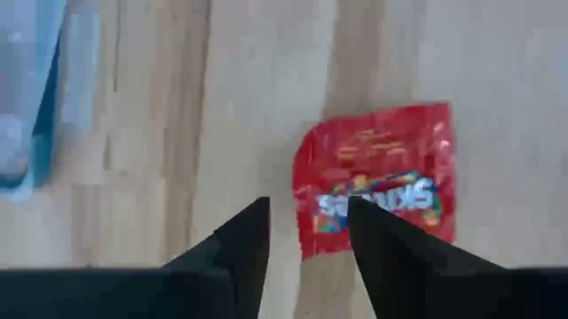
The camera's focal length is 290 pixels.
The distance from the fingertips to the red candy packet @ (377, 181) is 0.052m.
